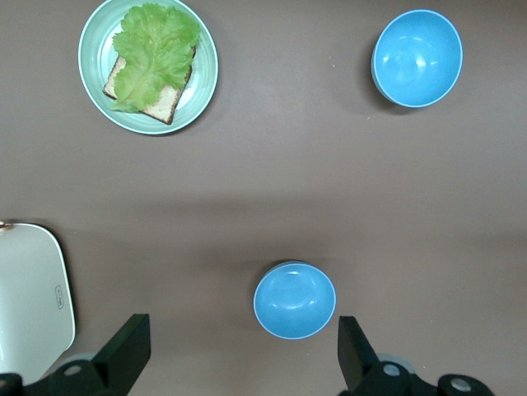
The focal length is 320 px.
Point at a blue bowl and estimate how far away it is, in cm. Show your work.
Position in the image: (417, 53)
Edges: (378, 39), (457, 78)
Apparent size = √((457 − 378)² + (78 − 39)²) = 88 px
Physical size ≈ 13.2 cm
Depth = focal length × physical size / apparent size = 320 × 13.2 / 88 = 48.0 cm
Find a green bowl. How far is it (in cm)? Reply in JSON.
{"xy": [97, 55], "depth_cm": 46.8}
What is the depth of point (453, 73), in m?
0.477
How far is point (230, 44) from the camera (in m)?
0.488
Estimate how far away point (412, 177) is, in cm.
54.4
